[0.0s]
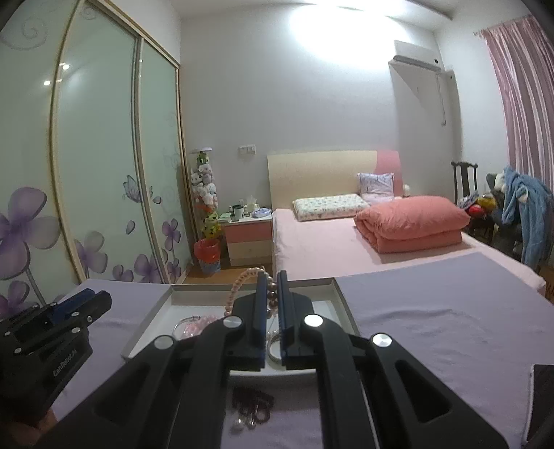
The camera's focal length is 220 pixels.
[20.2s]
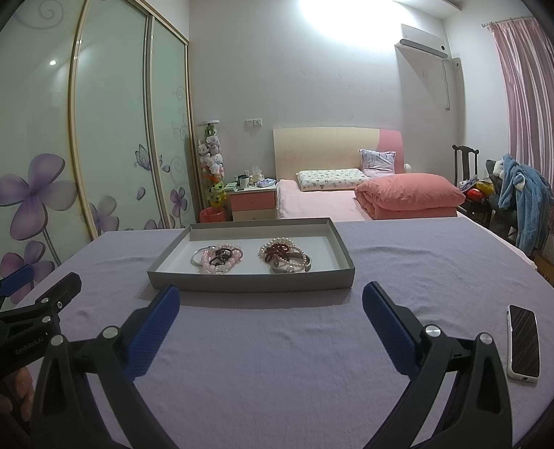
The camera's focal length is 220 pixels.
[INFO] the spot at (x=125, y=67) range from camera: 0.9 metres
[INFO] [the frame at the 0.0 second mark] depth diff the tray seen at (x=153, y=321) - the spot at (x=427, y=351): 0.1 metres
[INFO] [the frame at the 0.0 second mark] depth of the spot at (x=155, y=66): 1.4 metres
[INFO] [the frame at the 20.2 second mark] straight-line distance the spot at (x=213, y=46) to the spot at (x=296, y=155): 1.6 metres
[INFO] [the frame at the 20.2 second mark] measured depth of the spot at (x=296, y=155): 2.2 metres
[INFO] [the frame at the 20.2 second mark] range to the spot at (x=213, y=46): 1.8 metres
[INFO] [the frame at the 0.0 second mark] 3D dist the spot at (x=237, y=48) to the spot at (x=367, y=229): 2.3 metres
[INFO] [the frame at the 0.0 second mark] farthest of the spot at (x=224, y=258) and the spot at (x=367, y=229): the spot at (x=224, y=258)
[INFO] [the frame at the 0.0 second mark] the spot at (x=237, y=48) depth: 1.9 metres
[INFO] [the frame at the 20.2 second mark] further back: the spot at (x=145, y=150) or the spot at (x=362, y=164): the spot at (x=362, y=164)
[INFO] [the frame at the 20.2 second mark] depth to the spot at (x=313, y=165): 2.3 metres
